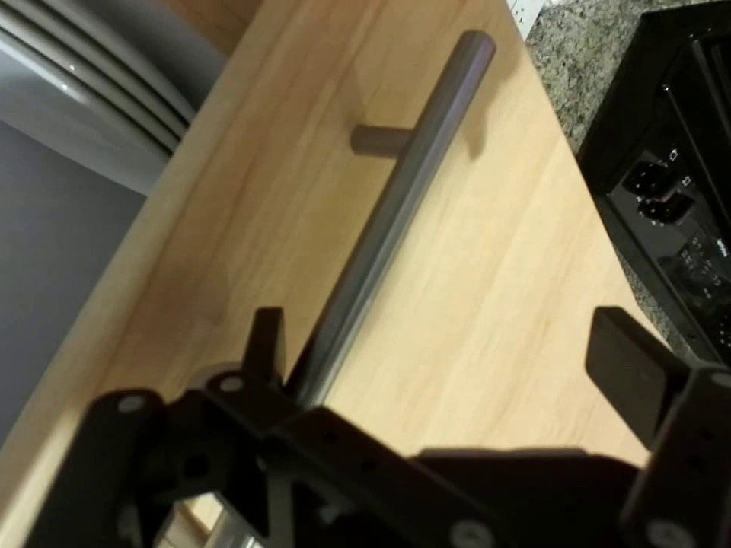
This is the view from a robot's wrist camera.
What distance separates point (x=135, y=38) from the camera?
22.5cm

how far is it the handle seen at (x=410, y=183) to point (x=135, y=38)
14.9cm

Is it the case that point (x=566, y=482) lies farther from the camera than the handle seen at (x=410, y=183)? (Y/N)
N

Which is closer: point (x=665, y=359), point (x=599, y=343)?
Point (x=665, y=359)

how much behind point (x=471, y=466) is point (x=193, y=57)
13.0cm

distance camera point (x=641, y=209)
89.3cm

